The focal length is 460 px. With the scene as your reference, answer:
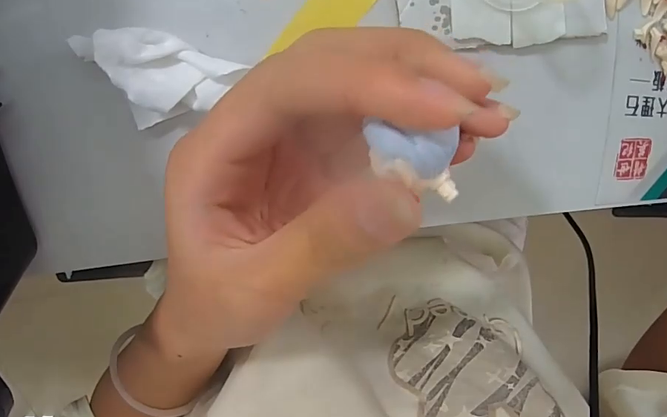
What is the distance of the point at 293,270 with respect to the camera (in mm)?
114

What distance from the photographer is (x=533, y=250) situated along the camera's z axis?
138.2cm

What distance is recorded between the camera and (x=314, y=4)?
15.0 centimetres

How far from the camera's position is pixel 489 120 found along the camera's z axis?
10.8 centimetres

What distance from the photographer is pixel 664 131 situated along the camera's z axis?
0.184m

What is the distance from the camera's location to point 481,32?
15.5 cm

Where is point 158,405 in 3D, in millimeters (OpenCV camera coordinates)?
(-95, 104, 216)

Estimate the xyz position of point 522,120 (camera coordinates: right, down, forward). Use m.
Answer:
(0.079, -0.038, 0.179)

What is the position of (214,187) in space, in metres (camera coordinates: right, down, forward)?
(-0.031, -0.006, 0.115)

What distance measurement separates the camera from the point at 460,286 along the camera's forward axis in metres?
0.300

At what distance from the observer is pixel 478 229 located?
0.338 metres

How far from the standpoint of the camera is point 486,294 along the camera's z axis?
299 millimetres
